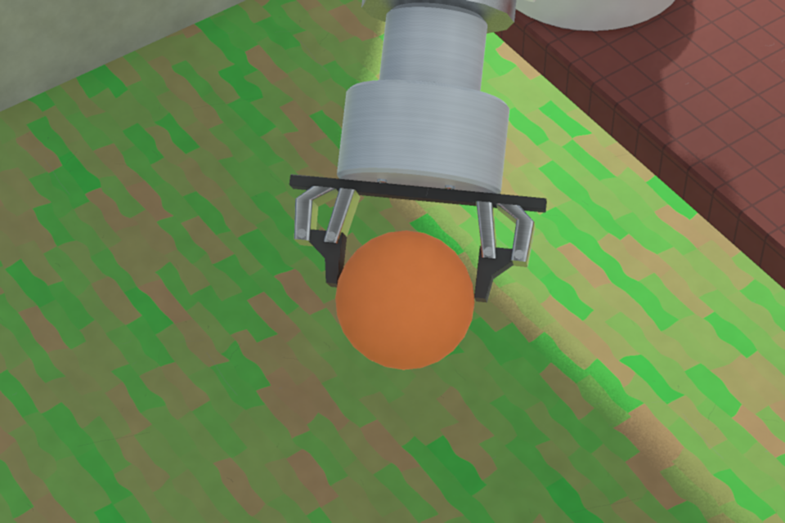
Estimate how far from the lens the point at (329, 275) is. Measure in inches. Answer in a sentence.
The camera sees the point at (329, 275) at a depth of 37.0 inches.
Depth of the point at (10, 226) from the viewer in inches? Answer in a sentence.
The range from the camera to the point at (10, 226) is 92.8 inches.
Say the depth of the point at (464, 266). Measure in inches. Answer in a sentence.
Measured from the camera, the point at (464, 266) is 36.7 inches away.
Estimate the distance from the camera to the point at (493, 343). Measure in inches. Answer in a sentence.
The distance from the camera to the point at (493, 343) is 87.8 inches.
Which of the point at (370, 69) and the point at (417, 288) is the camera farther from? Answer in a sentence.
Of the point at (370, 69) and the point at (417, 288), the one farther from the camera is the point at (370, 69).
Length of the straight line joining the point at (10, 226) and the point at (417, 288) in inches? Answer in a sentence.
The real-world distance between the point at (10, 226) and the point at (417, 288) is approximately 60.3 inches.
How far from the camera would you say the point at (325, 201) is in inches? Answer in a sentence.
Seen from the camera, the point at (325, 201) lies at a depth of 37.9 inches.
